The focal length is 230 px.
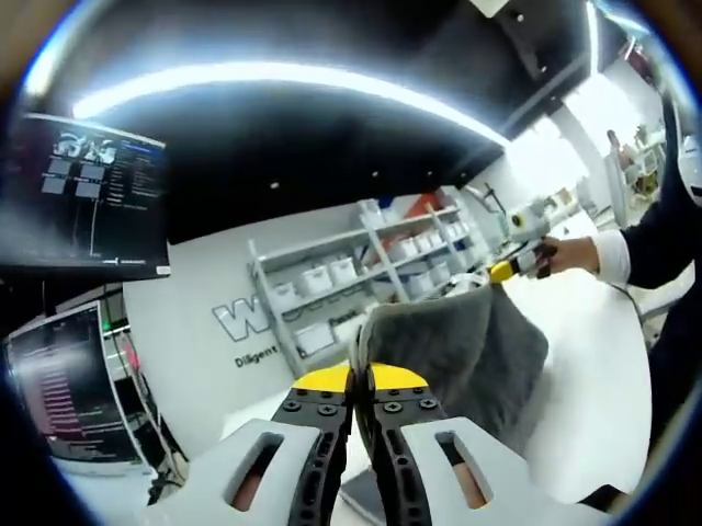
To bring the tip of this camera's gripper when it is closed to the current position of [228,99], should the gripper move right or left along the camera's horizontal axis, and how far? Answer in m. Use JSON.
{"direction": "left", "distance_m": 1.081}

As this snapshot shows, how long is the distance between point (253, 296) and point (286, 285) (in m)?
0.585

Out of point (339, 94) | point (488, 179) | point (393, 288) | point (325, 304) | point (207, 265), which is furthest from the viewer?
point (488, 179)

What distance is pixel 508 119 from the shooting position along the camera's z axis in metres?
3.274

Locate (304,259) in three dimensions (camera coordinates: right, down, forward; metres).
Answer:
(-0.640, -0.037, 2.907)

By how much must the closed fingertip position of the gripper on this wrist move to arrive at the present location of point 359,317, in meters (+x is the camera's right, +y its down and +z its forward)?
(0.055, 0.622, 2.663)

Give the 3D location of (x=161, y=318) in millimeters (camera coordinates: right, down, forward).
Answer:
(-2141, 625, 1862)

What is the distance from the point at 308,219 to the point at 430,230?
7.583 feet

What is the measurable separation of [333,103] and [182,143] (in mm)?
1573

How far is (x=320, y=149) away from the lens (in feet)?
8.431

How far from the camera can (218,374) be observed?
6.697ft

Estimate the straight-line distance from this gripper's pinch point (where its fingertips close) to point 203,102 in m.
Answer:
2.212

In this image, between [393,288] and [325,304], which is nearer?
[325,304]

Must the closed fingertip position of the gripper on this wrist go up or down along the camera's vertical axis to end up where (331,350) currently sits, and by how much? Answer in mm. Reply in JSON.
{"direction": "down", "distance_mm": 886}

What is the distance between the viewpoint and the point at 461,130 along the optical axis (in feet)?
10.877

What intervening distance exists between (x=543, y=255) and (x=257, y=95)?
2.253m

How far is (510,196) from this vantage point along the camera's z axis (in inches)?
185.12

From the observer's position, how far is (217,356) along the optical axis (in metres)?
2.122

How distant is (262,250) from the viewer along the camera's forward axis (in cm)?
291.2

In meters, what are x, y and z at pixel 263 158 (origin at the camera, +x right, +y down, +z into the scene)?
(-1.010, -1.150, 2.260)

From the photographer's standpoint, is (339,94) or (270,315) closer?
(339,94)

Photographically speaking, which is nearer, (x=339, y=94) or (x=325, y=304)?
(x=339, y=94)

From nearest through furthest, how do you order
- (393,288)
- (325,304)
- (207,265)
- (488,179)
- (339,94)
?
(339,94), (207,265), (325,304), (393,288), (488,179)

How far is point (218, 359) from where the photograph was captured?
2.111m

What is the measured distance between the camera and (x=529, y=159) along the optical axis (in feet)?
13.101

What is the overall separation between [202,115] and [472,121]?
3.488 metres

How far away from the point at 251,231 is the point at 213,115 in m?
1.724
